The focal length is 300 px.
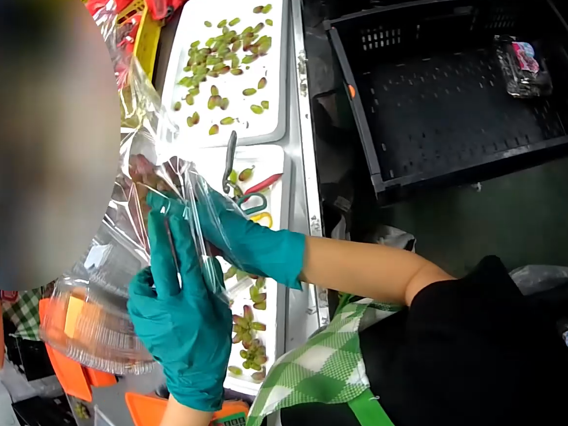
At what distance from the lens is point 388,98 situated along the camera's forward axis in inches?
28.44

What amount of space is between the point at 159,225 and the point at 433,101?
0.733 meters

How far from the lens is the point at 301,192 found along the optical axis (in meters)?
0.549

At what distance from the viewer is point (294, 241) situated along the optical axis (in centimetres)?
27.6

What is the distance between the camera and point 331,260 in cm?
29.3

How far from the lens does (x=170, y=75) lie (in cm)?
64.5

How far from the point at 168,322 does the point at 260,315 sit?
1.142 ft

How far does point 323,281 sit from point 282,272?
0.046m

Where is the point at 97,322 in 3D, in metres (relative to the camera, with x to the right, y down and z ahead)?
(-0.368, 0.208, 0.470)

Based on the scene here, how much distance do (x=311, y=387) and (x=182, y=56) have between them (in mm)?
757

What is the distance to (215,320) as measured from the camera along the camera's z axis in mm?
219

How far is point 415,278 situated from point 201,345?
226 millimetres

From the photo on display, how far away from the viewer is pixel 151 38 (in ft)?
2.301

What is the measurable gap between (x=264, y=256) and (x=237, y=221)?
0.041 meters

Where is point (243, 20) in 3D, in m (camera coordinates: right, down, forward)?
(-0.117, -0.474, 0.634)

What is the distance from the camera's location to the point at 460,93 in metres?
0.659

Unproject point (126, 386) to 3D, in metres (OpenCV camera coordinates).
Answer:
(-0.509, 0.524, 0.720)

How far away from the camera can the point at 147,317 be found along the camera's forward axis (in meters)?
0.206
